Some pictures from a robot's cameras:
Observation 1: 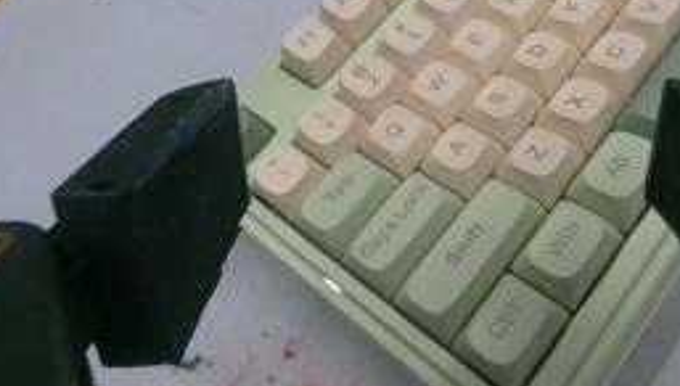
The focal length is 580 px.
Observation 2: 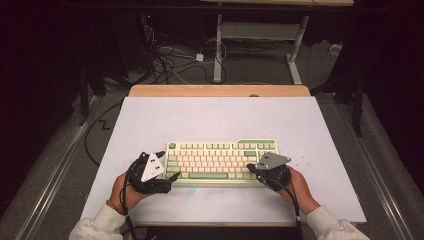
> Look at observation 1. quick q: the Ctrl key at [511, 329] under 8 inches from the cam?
yes
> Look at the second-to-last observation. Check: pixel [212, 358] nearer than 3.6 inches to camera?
no
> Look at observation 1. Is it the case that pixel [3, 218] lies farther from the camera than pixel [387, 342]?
yes
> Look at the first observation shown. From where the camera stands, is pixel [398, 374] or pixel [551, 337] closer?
pixel [551, 337]
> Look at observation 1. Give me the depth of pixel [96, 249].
around 3.1 inches
